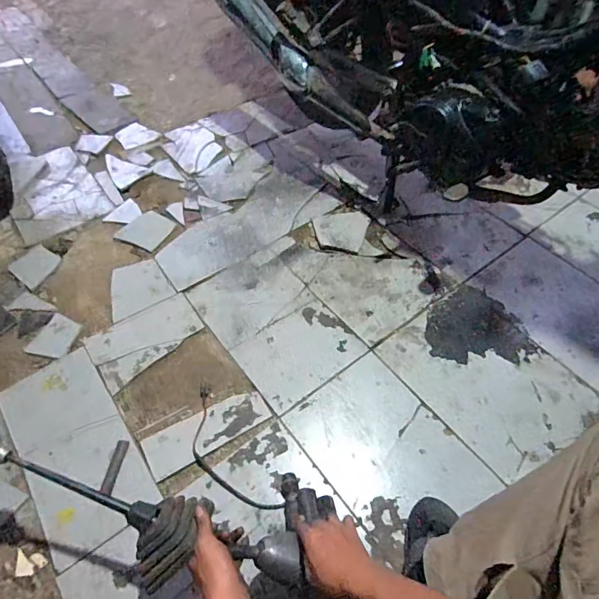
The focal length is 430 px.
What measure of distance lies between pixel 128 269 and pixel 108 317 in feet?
0.472

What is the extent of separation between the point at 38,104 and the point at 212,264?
928 millimetres

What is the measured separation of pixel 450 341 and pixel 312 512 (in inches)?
18.61

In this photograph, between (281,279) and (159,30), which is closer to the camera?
(281,279)

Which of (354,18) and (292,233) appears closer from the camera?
(354,18)

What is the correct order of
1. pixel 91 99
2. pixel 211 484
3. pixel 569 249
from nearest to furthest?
1. pixel 211 484
2. pixel 569 249
3. pixel 91 99

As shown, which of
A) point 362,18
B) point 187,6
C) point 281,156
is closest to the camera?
point 362,18

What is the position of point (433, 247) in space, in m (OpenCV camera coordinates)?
(0.342, -0.132, 1.097)

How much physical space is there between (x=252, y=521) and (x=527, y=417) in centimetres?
54.9

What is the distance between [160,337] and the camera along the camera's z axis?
3.127 feet

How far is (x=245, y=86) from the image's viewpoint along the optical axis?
4.936ft

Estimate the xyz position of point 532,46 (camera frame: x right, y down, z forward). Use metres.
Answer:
(0.388, -0.423, 0.716)

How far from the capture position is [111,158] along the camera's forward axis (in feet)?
4.278

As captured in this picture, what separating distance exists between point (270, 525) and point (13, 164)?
1214 millimetres

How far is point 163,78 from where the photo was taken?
1545 mm

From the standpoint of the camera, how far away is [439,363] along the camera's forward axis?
0.905m

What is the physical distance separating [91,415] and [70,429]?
0.043 metres

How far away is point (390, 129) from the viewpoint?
37.09 inches

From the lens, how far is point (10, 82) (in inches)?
58.49

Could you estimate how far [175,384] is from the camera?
897 mm

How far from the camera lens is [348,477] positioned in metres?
0.771

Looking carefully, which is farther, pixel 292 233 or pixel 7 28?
pixel 7 28

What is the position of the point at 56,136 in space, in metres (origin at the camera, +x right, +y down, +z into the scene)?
(-0.755, -0.507, 1.332)
